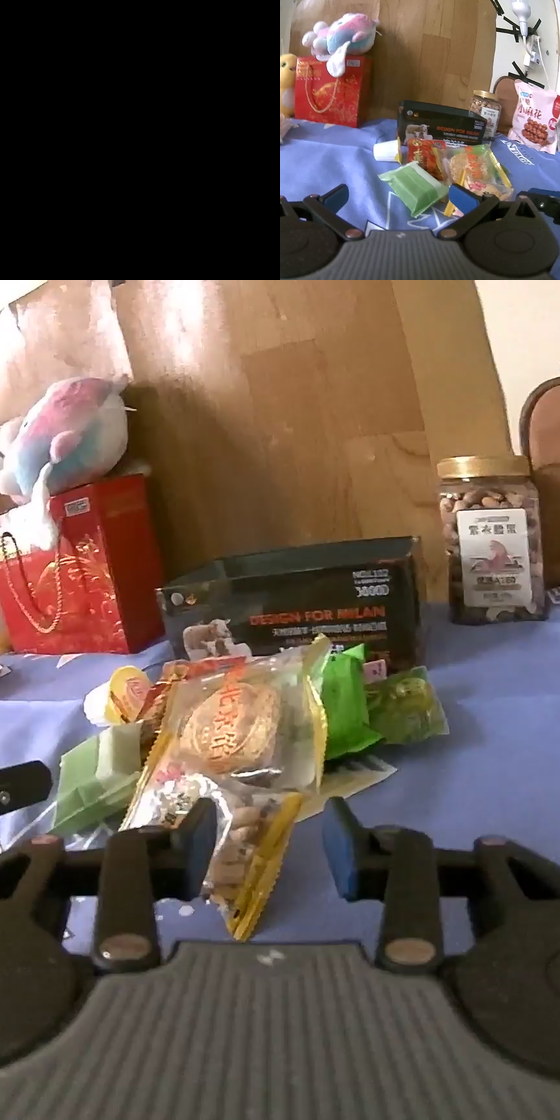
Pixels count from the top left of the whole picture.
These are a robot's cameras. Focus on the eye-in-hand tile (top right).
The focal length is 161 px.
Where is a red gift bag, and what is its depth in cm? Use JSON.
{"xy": [330, 90], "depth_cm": 37.2}
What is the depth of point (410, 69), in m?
0.469
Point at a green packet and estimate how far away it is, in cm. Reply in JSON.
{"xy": [414, 187], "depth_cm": 19.2}
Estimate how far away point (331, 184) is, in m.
0.207
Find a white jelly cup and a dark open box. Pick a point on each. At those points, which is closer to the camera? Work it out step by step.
White jelly cup: pixel (386, 150), depth ≈ 26.2 cm
Dark open box: pixel (440, 123), depth ≈ 32.9 cm
Depths: 26.2 < 32.9
Answer: white jelly cup
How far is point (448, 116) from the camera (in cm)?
32.3
